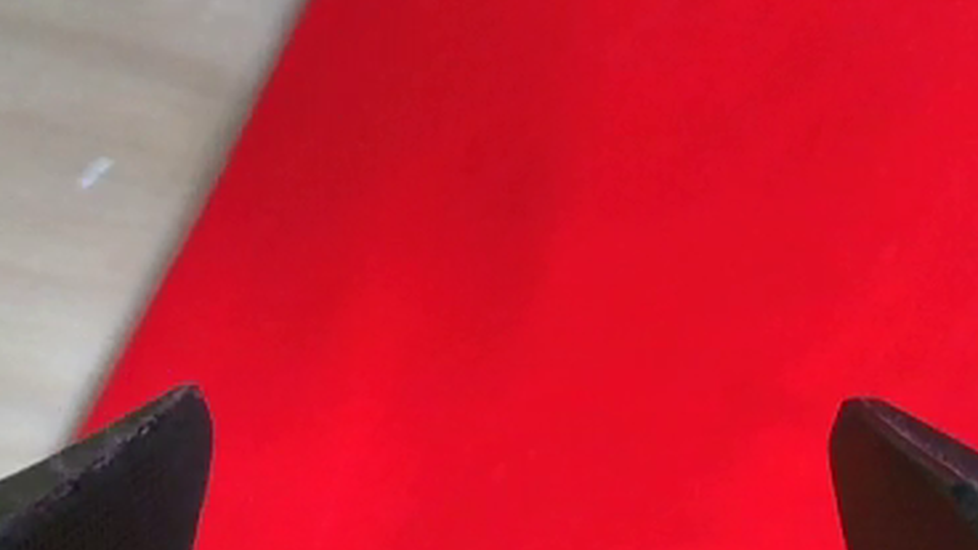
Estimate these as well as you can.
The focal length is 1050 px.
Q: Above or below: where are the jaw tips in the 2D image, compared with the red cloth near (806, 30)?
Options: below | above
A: below
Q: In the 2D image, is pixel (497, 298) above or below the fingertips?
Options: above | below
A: above
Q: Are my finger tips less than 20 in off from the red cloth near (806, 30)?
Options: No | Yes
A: Yes
